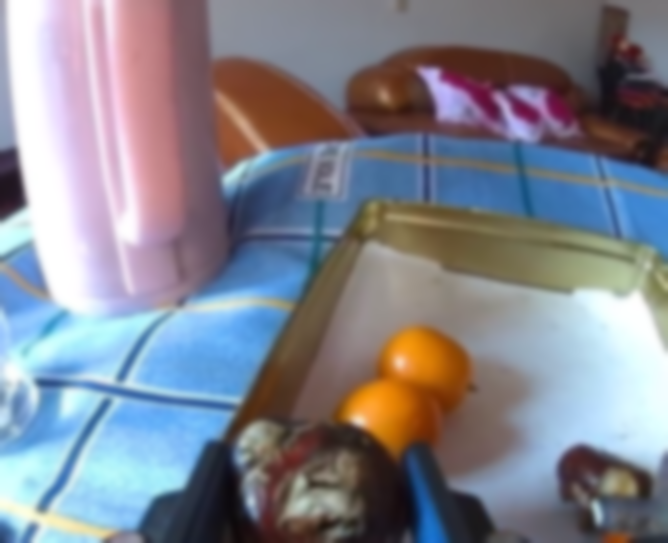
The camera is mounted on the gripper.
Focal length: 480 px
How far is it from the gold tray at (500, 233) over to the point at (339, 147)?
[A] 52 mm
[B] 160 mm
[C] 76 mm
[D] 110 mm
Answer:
[B]
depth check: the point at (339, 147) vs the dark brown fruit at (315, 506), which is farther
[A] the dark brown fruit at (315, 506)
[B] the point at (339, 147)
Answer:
[B]
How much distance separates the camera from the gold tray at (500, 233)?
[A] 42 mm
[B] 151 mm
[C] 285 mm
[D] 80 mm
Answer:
[C]
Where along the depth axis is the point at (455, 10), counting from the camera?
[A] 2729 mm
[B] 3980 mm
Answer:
[A]
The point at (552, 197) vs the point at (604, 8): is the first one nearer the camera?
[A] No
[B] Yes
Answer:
[B]
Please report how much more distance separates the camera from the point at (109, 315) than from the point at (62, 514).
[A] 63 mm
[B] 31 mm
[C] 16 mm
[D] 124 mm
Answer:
[D]
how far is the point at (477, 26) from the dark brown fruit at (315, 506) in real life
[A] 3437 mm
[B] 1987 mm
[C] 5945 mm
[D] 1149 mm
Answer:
[A]
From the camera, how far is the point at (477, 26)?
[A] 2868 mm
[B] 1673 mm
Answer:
[A]
